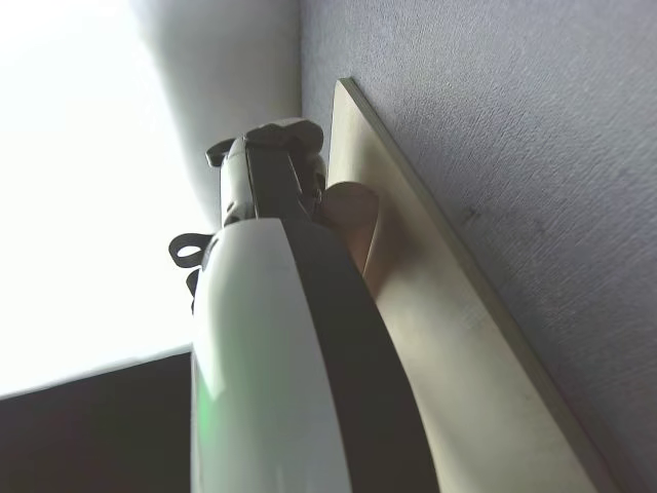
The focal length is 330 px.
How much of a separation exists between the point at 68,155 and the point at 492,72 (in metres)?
0.312

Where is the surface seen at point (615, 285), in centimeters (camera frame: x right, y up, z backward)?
(6.2, -0.3, -7.1)

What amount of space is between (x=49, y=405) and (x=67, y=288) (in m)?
0.275

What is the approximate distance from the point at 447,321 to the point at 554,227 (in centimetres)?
5.9

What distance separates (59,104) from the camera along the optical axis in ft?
0.732

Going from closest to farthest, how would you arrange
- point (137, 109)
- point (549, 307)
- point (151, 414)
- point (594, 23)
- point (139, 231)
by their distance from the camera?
point (594, 23)
point (549, 307)
point (137, 109)
point (139, 231)
point (151, 414)

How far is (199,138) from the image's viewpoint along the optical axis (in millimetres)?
269

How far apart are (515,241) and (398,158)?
2.57 inches

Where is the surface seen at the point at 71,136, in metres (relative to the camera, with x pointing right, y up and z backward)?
(-0.209, 0.107, -0.241)

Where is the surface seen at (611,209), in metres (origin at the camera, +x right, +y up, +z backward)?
(0.059, 0.014, -0.068)

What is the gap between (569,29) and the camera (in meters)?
0.066

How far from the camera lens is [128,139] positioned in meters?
0.254

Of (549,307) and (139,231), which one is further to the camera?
(139,231)

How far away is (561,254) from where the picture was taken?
0.082 meters

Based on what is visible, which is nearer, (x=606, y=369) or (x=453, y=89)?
(x=606, y=369)

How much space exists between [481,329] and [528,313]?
0.057 feet

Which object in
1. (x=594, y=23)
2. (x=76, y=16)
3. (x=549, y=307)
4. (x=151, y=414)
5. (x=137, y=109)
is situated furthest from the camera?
(x=151, y=414)

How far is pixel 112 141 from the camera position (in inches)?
9.91

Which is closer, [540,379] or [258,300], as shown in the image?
[258,300]

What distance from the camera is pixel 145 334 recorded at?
1.524 ft

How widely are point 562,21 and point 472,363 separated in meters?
0.103

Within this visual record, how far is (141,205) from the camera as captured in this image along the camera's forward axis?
304 millimetres

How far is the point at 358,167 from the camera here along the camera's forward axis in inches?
6.82
